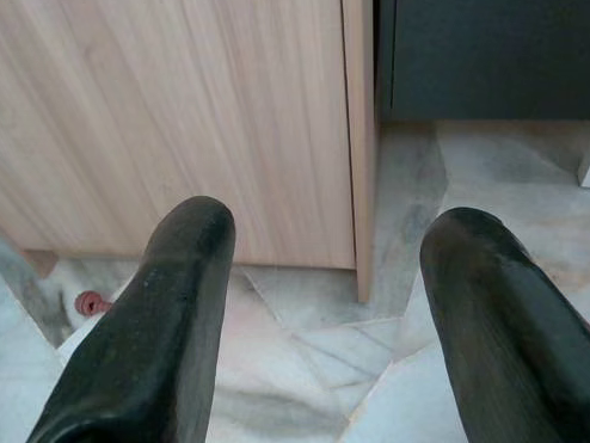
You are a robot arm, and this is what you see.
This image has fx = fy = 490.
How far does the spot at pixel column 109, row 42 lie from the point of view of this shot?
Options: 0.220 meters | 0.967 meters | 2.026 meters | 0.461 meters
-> 0.461 meters
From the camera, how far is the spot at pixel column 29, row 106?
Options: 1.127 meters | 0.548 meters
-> 0.548 meters
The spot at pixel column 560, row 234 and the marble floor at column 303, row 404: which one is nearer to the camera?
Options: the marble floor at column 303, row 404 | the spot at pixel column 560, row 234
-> the marble floor at column 303, row 404
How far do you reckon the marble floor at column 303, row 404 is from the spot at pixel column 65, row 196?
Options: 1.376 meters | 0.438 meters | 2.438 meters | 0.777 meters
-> 0.438 meters
